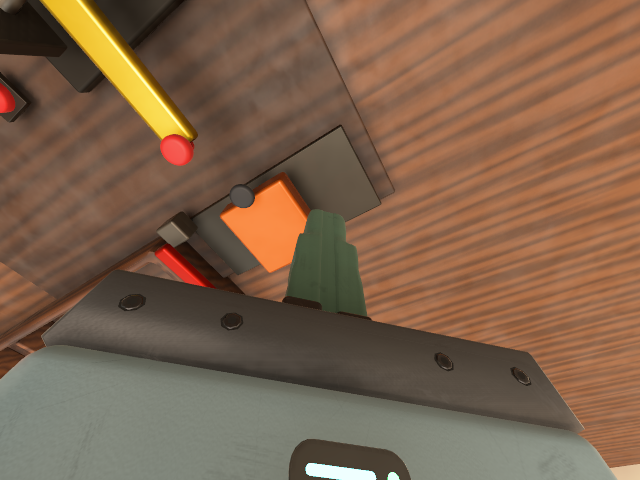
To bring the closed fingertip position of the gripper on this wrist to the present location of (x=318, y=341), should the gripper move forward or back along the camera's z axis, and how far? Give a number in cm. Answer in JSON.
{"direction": "back", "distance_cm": 9.4}

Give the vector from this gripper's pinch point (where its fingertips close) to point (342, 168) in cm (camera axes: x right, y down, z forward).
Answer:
(2.2, -7.0, 13.3)

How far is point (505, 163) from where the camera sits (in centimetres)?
30.1

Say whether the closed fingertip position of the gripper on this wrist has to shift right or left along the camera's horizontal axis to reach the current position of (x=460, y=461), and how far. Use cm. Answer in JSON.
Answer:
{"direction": "right", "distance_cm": 2.2}

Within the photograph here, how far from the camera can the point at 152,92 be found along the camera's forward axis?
0.185 m

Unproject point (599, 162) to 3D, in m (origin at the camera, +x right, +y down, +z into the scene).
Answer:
(0.315, -0.087, 0.298)

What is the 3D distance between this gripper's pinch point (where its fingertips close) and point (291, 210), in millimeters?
119

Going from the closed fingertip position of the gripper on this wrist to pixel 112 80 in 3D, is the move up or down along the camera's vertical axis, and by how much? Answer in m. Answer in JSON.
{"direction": "up", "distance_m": 0.102}

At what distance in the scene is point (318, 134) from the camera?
0.279 m

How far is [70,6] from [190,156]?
0.340 ft

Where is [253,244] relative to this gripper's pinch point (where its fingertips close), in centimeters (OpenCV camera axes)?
(-7.5, 1.3, 13.7)

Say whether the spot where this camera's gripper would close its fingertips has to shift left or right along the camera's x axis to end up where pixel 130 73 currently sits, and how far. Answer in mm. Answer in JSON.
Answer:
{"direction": "left", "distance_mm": 130}

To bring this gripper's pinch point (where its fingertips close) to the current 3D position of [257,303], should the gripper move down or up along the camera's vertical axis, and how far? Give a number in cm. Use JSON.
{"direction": "down", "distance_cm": 2.3}

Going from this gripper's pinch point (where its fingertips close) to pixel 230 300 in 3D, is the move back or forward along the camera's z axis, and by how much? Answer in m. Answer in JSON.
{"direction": "back", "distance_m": 0.090}

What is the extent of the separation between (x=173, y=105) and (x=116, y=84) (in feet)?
0.117

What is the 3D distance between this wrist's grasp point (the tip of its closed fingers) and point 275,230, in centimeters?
13.6

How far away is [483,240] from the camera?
357 mm

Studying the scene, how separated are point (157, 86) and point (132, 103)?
22 millimetres

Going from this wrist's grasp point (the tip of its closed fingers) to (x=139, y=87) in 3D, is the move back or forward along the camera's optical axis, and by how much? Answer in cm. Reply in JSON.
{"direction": "forward", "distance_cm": 3.0}

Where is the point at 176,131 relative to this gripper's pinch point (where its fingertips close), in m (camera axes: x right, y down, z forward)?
(-0.110, -0.073, 0.045)
